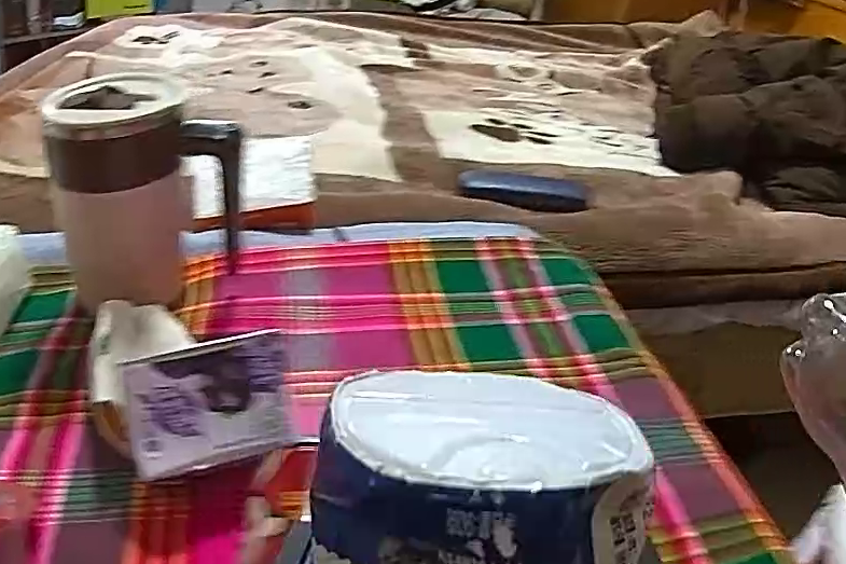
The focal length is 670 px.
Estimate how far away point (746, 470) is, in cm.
104.1
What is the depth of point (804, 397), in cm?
17.4
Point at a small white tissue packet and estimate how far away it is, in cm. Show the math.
Location: (206, 403)
Opposite edges: (195, 344), (220, 464)
Size in pixels = √((220 − 195)² + (464 − 344)²) = 123 px
True size ≈ 4.9 cm
Depth = focal length × true size / size in pixels = 670 × 4.9 / 123 = 26.7 cm
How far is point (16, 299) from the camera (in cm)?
34.8
